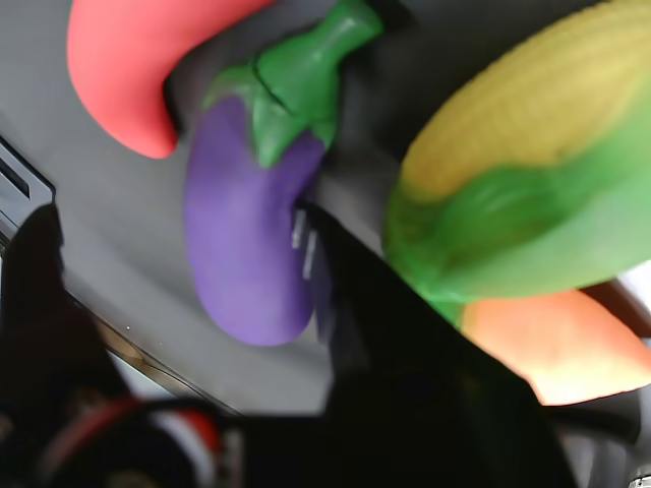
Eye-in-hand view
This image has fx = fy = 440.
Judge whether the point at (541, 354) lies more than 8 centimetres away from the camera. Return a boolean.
true
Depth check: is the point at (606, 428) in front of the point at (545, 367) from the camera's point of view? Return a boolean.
false
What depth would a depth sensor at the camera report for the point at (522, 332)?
around 12 centimetres
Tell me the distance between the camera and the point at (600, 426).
around 20 centimetres
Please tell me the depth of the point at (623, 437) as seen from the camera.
around 19 centimetres
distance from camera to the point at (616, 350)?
around 12 centimetres
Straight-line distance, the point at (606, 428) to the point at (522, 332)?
around 17 centimetres
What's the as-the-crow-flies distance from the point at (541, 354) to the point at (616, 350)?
around 4 centimetres
